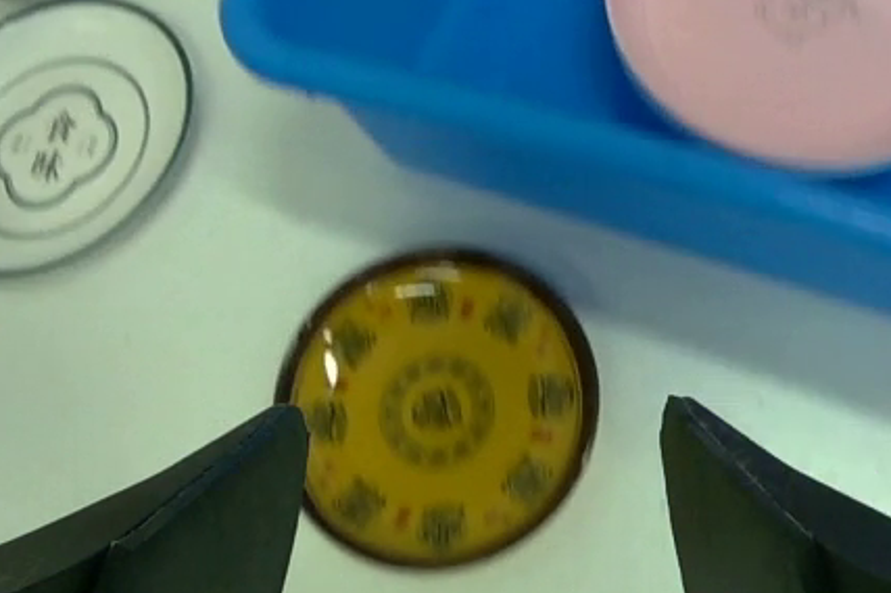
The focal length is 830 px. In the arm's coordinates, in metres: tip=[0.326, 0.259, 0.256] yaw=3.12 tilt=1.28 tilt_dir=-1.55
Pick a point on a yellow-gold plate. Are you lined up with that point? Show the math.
Yellow-gold plate: pixel (439, 374)
Where the gripper would land if lowered straight down: (572, 564)
Gap right in the picture: about -0.059 m
Gap up in the picture: about 0.087 m
Picture right, in the arm's axes = (cos(yaw), sin(yaw)) = (cos(3.12), sin(3.12)) = (-1.000, 0.022)
Picture up, in the arm's axes = (-sin(yaw), cos(yaw)) = (-0.022, -1.000)
Move = gap right * picture right + gap up * picture up = -0.059 * (-1.000, 0.022) + 0.087 * (-0.022, -1.000) = (0.057, -0.088) m
Target = tip + move = (0.326, 0.259) + (0.057, -0.088) = (0.383, 0.171) m
Distance to move = sqrt(0.057^2 + (-0.088)^2) = 0.105 m
Lined up (within 0.02 m)? 0.105 >= 0.02, so no
